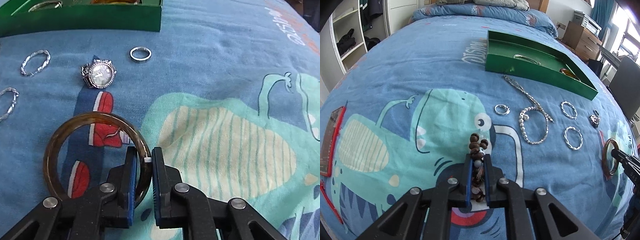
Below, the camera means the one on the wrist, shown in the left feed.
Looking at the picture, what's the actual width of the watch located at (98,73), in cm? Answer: ~3.0 cm
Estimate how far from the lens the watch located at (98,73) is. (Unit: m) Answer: ~0.157 m
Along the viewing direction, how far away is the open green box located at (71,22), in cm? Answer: ~20.3 cm
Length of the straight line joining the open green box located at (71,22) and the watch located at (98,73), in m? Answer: ~0.103 m
